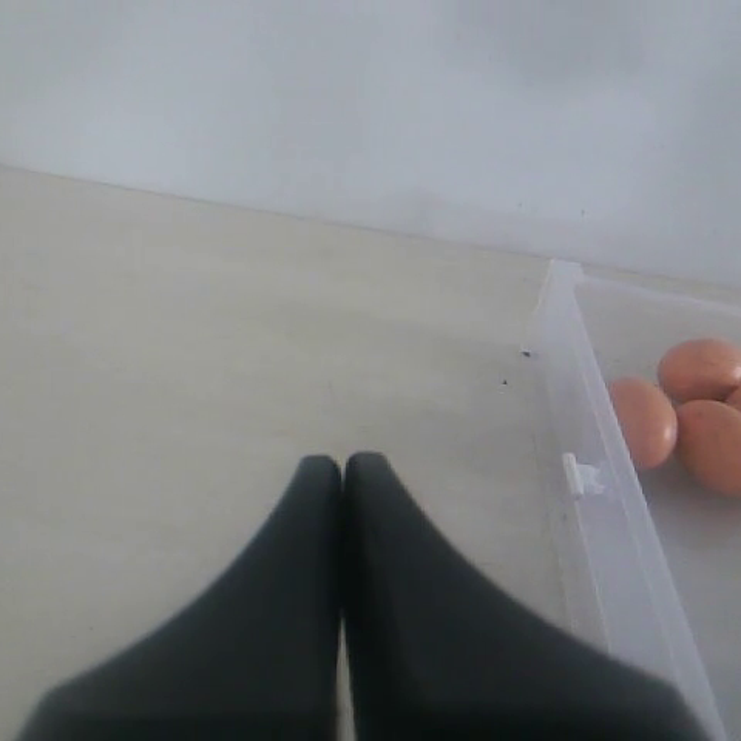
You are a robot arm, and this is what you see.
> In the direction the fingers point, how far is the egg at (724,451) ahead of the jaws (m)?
About 0.145 metres.
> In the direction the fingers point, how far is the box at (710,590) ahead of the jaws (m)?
About 0.106 metres.
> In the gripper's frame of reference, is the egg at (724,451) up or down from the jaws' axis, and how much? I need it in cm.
6.5 centimetres down.
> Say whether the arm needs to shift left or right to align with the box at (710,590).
Right.
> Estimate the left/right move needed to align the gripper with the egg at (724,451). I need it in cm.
13.7 centimetres to the right.
